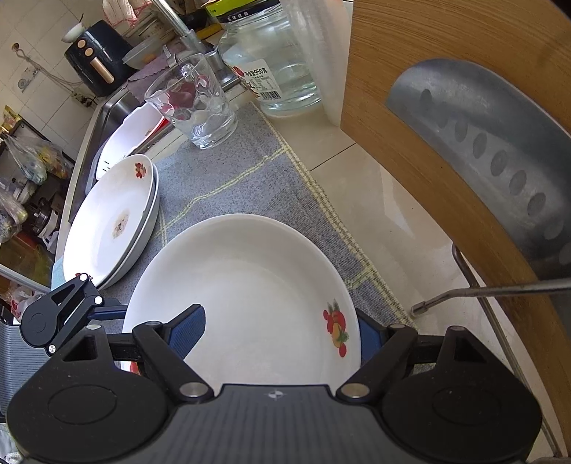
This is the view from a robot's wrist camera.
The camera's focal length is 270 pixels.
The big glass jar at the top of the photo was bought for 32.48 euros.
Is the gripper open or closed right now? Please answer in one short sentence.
The gripper is open.
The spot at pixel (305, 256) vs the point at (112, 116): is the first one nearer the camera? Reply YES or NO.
YES
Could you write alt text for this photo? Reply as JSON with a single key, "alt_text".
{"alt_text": "Black gripper fingers in front of a white plate with a red fruit design on a kitchen counter, with more dishes, a glass measuring cup and a glass jar behind it."}
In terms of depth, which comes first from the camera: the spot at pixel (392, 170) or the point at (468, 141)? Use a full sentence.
Of the spot at pixel (392, 170) and the point at (468, 141), the camera is closer to the point at (468, 141).
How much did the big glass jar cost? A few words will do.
32.48 euros
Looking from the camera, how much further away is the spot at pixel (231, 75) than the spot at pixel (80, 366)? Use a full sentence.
Subtracting the depth of the spot at pixel (80, 366) from that of the spot at pixel (231, 75) gives 341 millimetres.
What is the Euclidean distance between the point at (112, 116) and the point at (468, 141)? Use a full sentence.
The distance of the point at (112, 116) from the point at (468, 141) is about 980 millimetres.
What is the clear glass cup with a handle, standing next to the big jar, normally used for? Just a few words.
Measuring and pouring liquids
